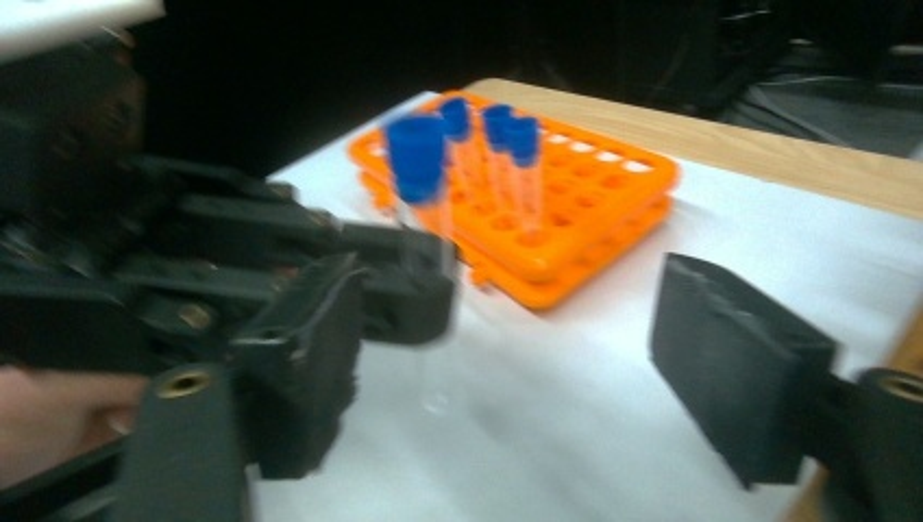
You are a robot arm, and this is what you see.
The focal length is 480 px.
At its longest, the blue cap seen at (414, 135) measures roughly 0.022 m.
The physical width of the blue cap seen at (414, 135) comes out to 0.013 m.
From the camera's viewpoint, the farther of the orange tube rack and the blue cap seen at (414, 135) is the orange tube rack.
